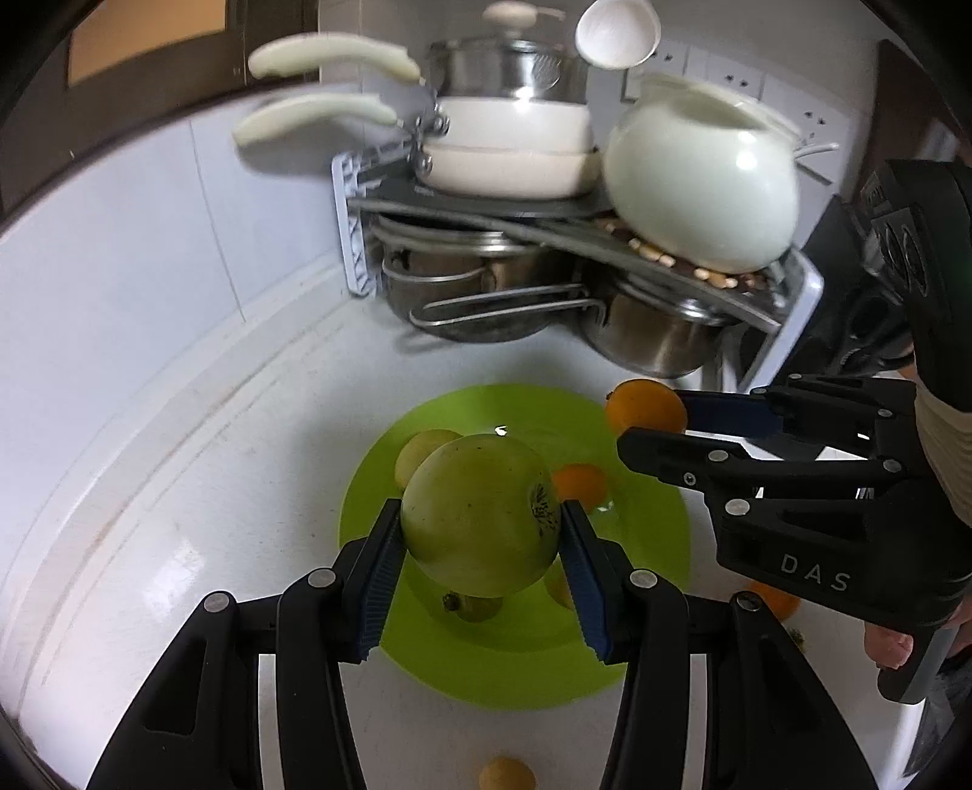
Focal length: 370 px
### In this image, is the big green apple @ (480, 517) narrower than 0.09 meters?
Yes

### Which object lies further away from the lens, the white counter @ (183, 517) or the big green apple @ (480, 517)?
The white counter

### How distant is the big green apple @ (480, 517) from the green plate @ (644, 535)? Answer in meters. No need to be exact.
0.17 meters

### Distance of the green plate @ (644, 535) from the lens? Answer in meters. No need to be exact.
0.22 meters

